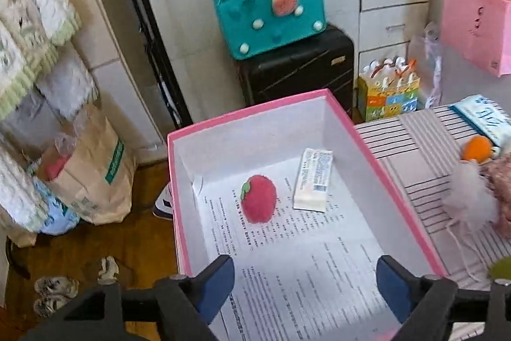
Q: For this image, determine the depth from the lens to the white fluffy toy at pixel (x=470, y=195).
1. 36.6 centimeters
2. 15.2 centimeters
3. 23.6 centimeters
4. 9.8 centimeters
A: 1.
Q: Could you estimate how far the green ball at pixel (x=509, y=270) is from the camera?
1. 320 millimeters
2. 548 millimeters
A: 1.
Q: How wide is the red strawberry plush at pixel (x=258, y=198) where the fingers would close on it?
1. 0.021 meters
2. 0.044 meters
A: 2.
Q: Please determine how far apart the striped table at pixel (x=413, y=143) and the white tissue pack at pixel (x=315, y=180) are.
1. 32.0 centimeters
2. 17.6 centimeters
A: 2.
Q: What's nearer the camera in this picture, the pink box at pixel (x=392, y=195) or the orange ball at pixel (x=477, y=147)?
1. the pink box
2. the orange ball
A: 1.
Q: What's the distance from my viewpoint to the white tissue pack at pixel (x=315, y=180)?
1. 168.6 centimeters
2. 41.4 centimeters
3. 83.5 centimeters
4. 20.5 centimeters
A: 2.
